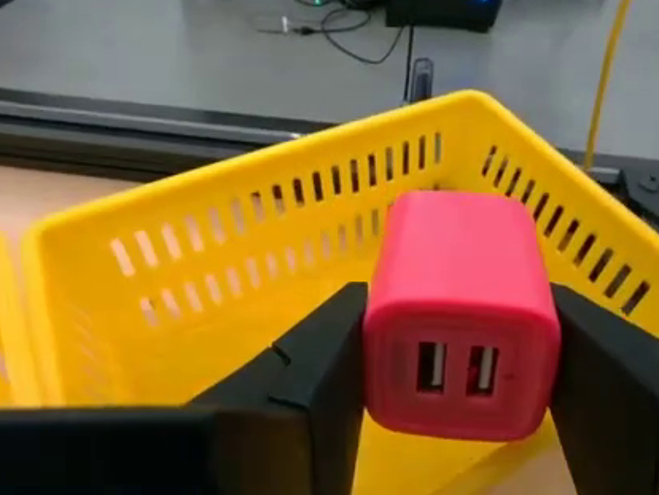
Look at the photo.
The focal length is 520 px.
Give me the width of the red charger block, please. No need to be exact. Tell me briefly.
For the red charger block, the width is 0.03 m.
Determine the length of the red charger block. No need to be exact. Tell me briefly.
The maximum extent of the red charger block is roughly 0.05 m.
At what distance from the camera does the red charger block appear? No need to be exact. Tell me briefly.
From the viewpoint of this photo, the red charger block is 0.08 m away.
